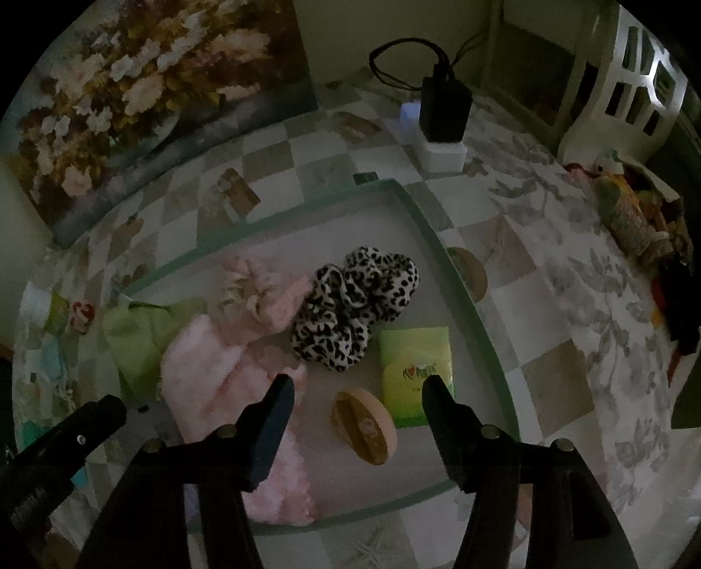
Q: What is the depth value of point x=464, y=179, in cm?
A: 25.3 cm.
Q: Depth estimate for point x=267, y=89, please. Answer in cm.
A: 27.6 cm.
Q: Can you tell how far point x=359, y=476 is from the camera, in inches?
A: 6.3 in.
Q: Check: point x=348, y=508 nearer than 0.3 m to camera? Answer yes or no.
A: Yes.
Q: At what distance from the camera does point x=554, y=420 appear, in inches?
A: 6.3 in.
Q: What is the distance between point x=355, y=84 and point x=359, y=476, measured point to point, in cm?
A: 53.4 cm.
